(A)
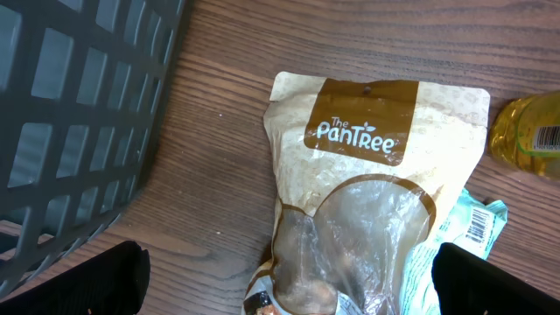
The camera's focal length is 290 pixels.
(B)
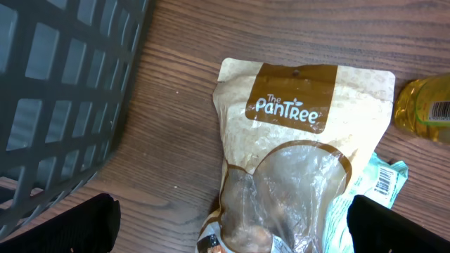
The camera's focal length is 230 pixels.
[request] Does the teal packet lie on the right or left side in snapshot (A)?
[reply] Right.
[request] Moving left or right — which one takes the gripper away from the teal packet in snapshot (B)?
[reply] Left.
